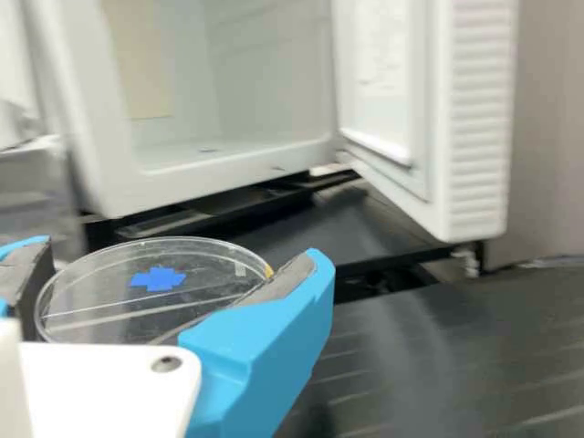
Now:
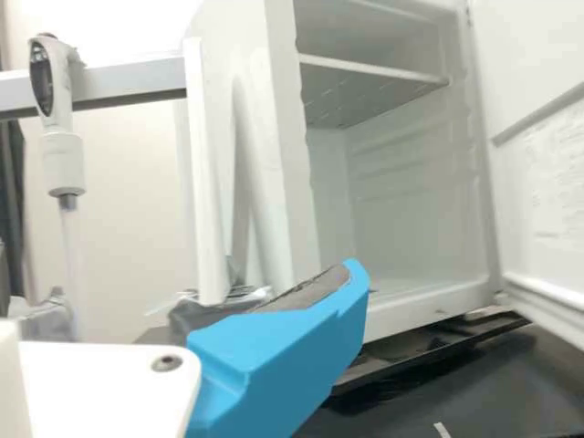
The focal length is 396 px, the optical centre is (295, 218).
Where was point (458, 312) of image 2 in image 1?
[298, 169]
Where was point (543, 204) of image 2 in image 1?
[365, 49]
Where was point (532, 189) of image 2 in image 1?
[359, 32]
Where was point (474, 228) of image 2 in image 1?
[320, 84]
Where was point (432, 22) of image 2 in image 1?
out of view
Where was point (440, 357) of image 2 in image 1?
[266, 208]
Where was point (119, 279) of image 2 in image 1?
out of view
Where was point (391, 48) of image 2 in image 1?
out of view
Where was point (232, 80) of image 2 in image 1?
out of view
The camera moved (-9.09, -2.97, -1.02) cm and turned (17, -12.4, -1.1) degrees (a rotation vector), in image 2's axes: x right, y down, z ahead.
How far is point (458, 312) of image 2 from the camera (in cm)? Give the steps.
Match in image 1: (298, 169)
Lens distortion: small
Corrected for the turn = (298, 169) rotated by (-17, 12.4, 1.1) degrees = (386, 289)
Parallax in x = 386 − 458 = -72 px
Pixels from centre = 386 − 295 = 91 px
Depth = (focal length × move right − pixels from centre × move ahead) / parallax = (396 × (-9.09) − 91 × (-1.02)) / (-72) = (-3599.64 − (-92.82)) / (-72) = -3506.82 / (-72) = 48.7 cm
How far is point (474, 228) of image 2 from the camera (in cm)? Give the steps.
Match in image 1: (320, 84)
Lens distortion: small
Corrected for the turn = (320, 84) rotated by (-17, 12.4, 1.1) degrees = (407, 205)
Parallax in x = 407 − 474 = -67 px
Pixels from centre = 407 − 295 = 112 px
Depth = (focal length × move right − pixels from centre × move ahead) / parallax = (396 × (-9.09) − 112 × (-1.02)) / (-67) = (-3599.64 − (-114.24)) / (-67) = -3485.4 / (-67) = 52.0 cm
